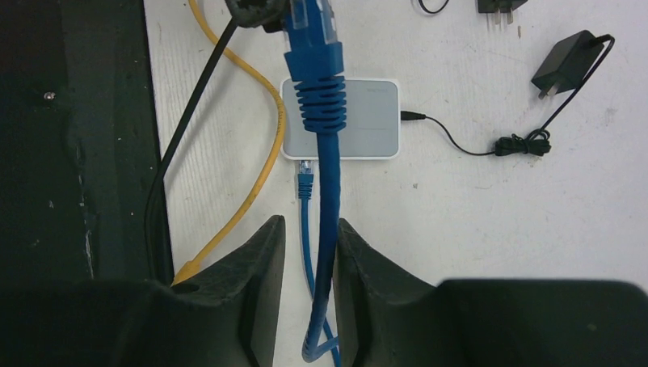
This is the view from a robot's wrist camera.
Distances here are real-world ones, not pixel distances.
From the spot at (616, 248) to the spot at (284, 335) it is 34.8 cm.
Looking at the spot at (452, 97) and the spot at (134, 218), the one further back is the spot at (452, 97).
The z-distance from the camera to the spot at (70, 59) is 27.7 cm.
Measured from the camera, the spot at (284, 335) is 31.0 cm away.
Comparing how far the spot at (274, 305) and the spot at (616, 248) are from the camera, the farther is the spot at (616, 248).
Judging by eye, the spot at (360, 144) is 29.7 cm from the camera.
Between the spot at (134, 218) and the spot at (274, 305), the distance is 22.2 cm.
